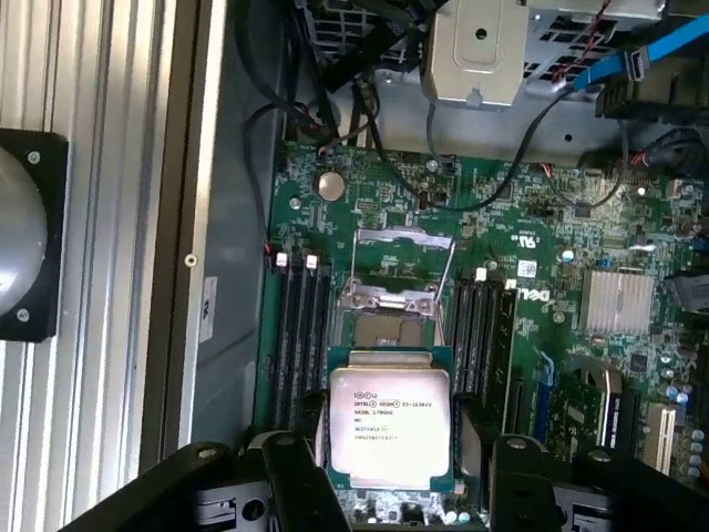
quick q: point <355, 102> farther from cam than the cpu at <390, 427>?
Yep.

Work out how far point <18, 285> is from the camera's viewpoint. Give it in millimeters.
Around 316 millimeters.

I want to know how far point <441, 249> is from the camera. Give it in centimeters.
Around 31.0 centimeters.

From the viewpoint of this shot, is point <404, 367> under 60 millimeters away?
Nope.

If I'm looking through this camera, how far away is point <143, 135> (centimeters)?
Around 33.6 centimeters.

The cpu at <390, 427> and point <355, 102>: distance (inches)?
Around 10.0 inches.

